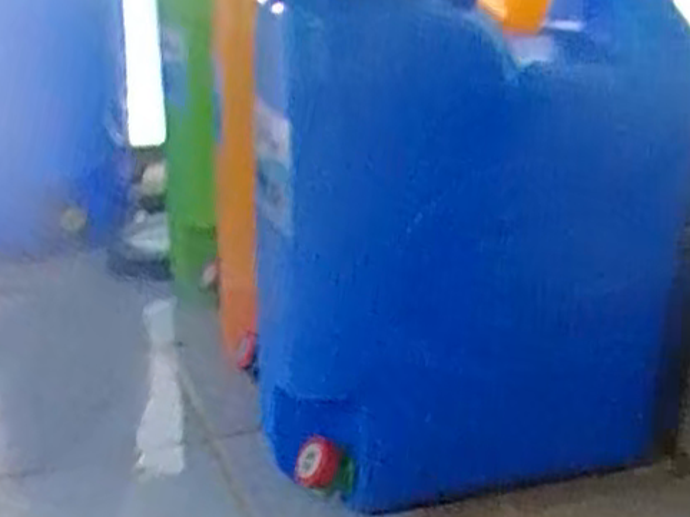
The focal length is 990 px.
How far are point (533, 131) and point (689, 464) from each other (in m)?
0.35

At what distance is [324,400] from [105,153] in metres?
0.59

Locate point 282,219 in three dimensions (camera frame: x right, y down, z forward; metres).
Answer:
(-0.045, -0.028, 0.730)

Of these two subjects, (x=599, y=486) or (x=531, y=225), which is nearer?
(x=531, y=225)

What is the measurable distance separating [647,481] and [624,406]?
70mm

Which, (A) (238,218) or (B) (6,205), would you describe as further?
(B) (6,205)

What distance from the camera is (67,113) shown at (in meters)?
1.27

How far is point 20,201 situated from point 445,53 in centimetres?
75.5

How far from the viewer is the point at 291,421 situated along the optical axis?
89.1 cm

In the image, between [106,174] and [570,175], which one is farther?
[106,174]

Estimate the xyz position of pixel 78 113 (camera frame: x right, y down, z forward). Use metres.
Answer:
(-0.332, -0.180, 1.281)

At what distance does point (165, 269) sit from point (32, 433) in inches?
9.76

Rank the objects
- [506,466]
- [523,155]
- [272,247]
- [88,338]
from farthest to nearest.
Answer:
[88,338]
[506,466]
[272,247]
[523,155]

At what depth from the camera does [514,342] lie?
81.4cm

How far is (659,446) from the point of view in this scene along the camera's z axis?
84.8 centimetres

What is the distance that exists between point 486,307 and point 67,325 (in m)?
0.62

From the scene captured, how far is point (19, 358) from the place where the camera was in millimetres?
1227

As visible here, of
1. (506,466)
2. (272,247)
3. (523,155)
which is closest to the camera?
(523,155)

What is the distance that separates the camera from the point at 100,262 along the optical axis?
4.114 ft

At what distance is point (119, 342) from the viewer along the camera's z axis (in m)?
1.20

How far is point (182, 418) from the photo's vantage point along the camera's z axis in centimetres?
113.2

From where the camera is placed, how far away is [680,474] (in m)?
0.83

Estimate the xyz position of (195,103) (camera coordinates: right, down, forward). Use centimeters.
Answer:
(-14.1, -14.7, 96.4)
